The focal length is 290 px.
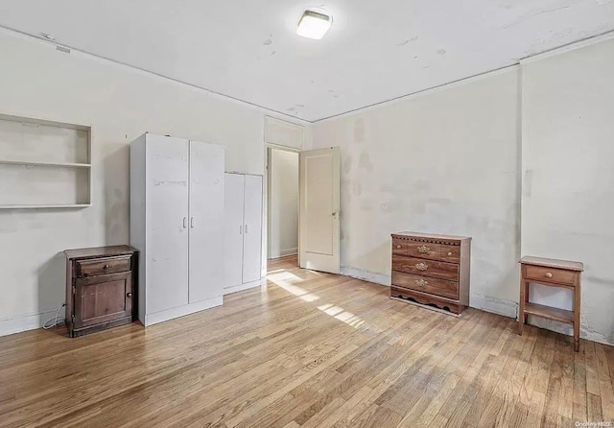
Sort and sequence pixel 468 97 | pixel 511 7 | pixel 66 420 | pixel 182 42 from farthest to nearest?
1. pixel 468 97
2. pixel 182 42
3. pixel 511 7
4. pixel 66 420

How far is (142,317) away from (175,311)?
0.30 metres

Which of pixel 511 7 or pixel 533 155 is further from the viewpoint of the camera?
pixel 533 155

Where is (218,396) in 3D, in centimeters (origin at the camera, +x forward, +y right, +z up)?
(183, -57, -116)

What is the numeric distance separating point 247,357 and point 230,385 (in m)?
0.35

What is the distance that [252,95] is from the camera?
4051 mm

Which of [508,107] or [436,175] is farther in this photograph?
[436,175]

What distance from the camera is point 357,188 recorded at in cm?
471

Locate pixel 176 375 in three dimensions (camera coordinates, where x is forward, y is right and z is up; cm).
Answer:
(204, -93, -115)

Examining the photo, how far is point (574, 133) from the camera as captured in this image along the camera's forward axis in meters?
2.71

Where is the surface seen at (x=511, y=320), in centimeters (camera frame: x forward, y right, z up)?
(308, 220, -114)

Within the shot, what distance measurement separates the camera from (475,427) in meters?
1.59

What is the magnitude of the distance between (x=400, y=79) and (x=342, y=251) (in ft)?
9.04

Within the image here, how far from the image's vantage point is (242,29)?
8.31 ft

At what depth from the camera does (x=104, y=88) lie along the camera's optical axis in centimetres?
304

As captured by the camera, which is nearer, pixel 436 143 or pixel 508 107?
pixel 508 107

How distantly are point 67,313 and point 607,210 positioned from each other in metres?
5.00

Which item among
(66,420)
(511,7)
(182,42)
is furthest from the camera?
(182,42)

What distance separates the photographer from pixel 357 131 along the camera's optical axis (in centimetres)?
468

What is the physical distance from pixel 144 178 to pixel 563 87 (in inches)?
164

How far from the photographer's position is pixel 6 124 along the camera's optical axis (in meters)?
2.58

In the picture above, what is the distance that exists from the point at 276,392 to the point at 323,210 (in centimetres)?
339

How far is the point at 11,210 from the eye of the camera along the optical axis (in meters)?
2.61
